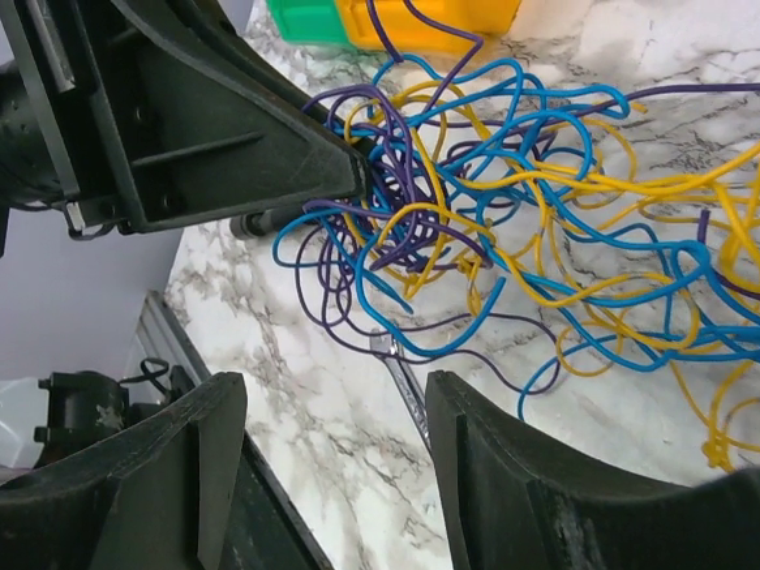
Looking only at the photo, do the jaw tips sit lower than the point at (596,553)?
No.
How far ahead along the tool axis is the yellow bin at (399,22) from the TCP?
24.8 centimetres.
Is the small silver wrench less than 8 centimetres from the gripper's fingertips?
No.
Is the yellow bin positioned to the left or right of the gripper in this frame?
Right.
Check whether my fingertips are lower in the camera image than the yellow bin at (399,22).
Yes.
